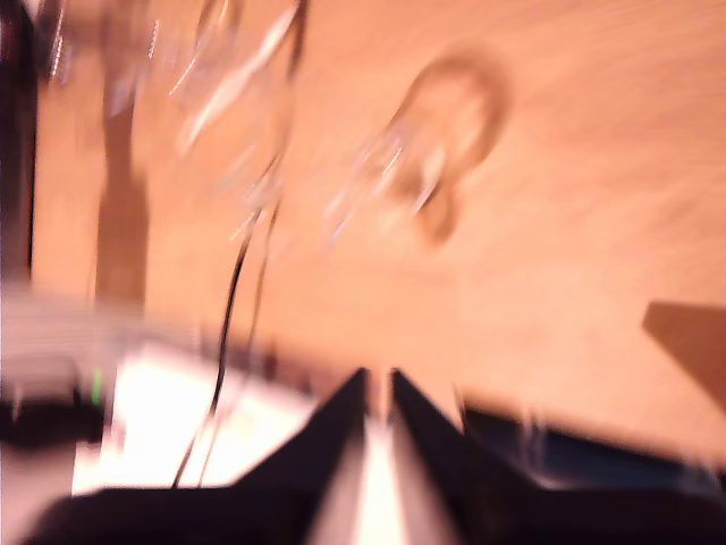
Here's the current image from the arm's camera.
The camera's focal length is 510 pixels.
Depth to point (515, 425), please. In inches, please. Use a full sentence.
Point (515, 425) is at a depth of 9.2 in.

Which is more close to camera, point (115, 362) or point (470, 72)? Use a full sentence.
Measured from the camera, the closer of point (115, 362) and point (470, 72) is point (470, 72).

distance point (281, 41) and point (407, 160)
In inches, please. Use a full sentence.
The 3D distance between point (281, 41) and point (407, 160) comes to 5.8 in.

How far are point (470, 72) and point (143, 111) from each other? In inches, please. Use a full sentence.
Measured point to point, point (470, 72) and point (143, 111) are 13.9 in apart.

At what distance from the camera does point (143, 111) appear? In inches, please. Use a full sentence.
The depth of point (143, 111) is 19.1 in.

